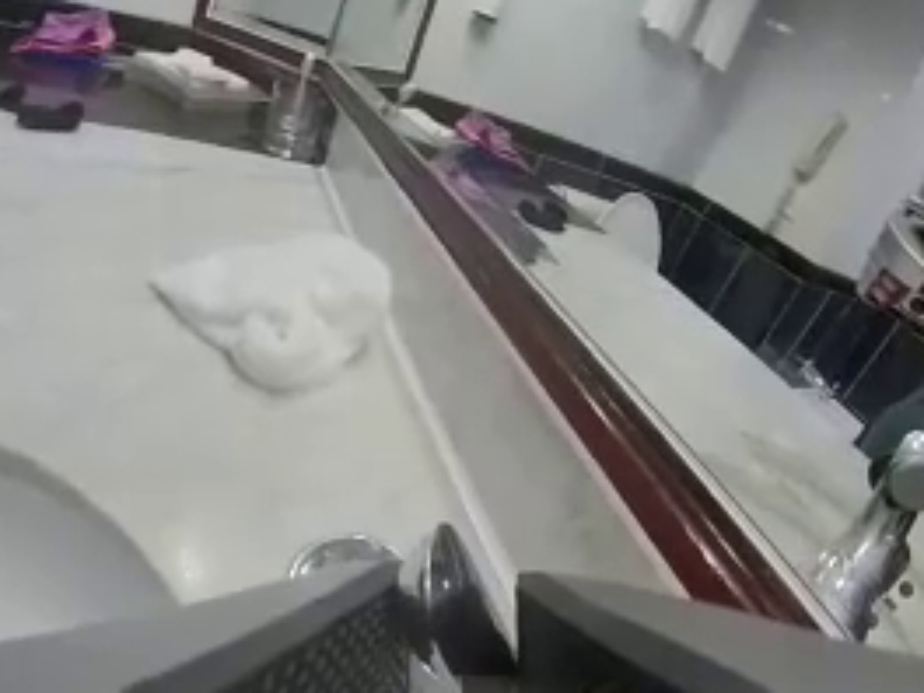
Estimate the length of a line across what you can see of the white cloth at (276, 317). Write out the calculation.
Actual span: about 13.8 cm
Endpoints: (197, 332), (386, 298)
Span in the image = sqrt((386 - 197)^2 + (332 - 298)^2) = 192 px
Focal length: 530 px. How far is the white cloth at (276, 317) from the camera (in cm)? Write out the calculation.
Distance from the camera = focal length * actual span / span in the image = 530 * 13.8 / 192 = 38.1 cm
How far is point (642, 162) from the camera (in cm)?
167.9
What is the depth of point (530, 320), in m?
0.29
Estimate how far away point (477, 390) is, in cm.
32.4
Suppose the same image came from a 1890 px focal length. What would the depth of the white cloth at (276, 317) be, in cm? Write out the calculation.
Distance from the camera = focal length * actual span / span in the image = 1890 * 13.8 / 192 = 135.8 cm
